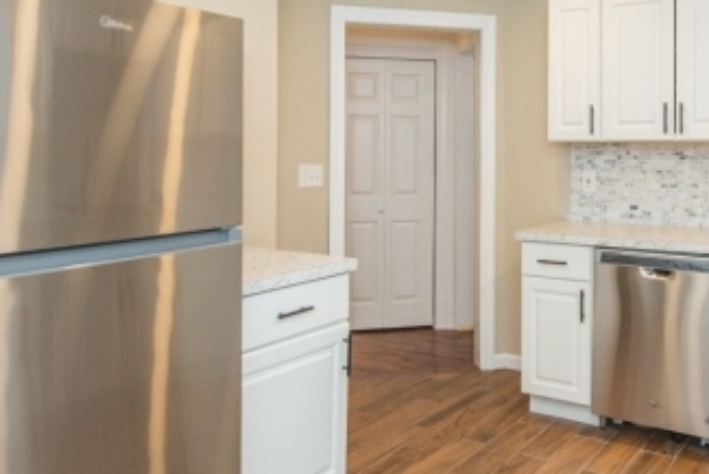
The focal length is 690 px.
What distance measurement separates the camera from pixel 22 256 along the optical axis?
1.59m

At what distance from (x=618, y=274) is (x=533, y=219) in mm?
1037

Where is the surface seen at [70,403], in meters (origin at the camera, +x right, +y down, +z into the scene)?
(-0.55, 0.32, 1.64)

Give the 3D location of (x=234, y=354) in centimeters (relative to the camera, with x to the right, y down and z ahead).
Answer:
(-28, 29, 198)

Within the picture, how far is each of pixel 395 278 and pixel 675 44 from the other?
2803 mm

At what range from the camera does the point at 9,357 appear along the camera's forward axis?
1.55 meters

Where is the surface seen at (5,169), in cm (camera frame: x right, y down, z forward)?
(-64, -14, 151)

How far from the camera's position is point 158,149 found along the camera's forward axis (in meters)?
1.76

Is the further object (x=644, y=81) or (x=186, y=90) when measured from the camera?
(x=644, y=81)

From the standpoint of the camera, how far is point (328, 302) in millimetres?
2467

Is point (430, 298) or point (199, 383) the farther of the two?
point (430, 298)

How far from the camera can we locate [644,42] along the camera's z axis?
3076 mm

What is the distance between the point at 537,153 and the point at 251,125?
1785mm

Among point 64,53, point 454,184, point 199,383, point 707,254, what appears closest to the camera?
point 64,53

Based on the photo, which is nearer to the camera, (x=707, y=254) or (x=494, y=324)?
(x=707, y=254)

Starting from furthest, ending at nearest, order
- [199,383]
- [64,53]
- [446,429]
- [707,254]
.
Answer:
[446,429]
[707,254]
[199,383]
[64,53]

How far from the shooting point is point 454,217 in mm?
5171

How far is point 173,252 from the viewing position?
1.82 m

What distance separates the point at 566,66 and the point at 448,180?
6.03 ft

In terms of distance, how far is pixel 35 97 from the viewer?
5.00 feet

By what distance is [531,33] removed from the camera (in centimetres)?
384

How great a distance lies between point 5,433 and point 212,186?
2.21 ft

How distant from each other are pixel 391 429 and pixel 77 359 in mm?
2030
